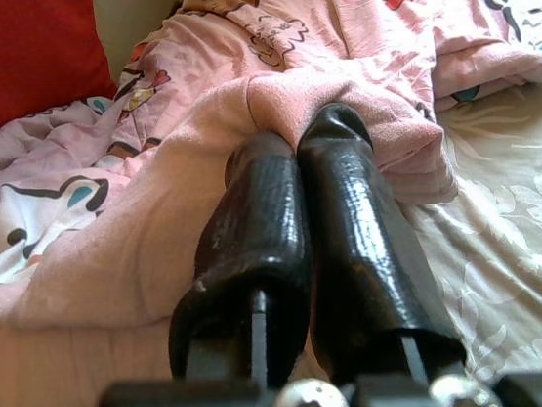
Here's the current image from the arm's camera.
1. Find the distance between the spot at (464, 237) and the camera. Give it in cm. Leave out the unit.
39.8
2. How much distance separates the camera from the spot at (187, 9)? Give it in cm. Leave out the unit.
77.8
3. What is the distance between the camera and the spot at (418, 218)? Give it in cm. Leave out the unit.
39.5
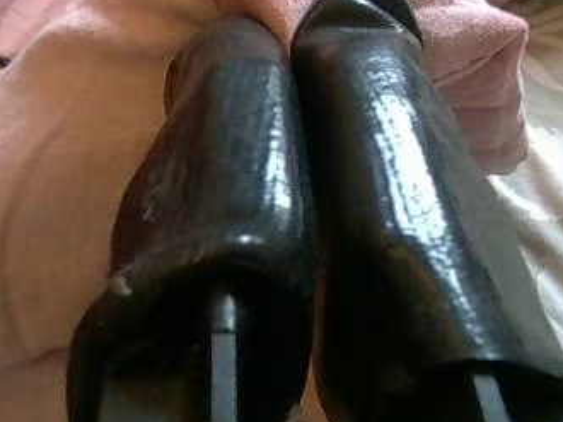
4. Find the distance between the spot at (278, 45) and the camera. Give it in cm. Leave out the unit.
7.9
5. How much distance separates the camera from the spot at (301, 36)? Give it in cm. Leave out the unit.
8.3
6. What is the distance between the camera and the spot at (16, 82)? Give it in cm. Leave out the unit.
11.0
